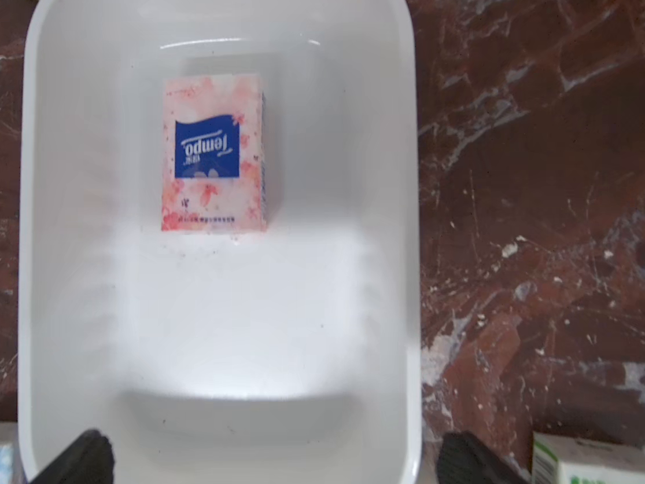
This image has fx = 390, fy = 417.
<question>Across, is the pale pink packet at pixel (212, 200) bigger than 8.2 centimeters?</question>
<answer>no</answer>
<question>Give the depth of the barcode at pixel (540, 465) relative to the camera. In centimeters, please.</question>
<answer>20.1</answer>
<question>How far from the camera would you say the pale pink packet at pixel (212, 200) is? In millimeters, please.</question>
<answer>193</answer>
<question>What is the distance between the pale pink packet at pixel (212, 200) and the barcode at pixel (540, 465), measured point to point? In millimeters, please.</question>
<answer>211</answer>
